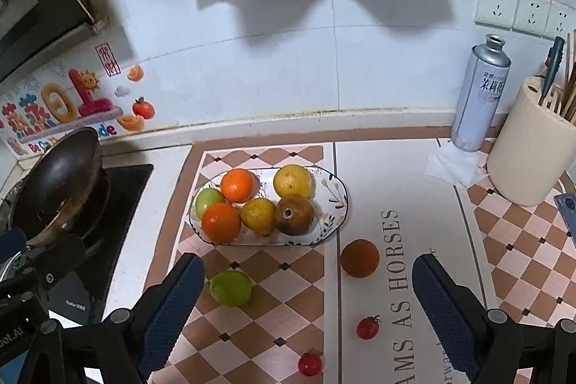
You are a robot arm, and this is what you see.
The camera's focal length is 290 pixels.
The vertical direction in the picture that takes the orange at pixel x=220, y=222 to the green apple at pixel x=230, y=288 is down.
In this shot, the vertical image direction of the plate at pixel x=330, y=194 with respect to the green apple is up.
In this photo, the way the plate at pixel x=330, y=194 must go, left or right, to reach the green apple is left.
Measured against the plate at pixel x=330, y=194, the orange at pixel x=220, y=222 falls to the left in the image.
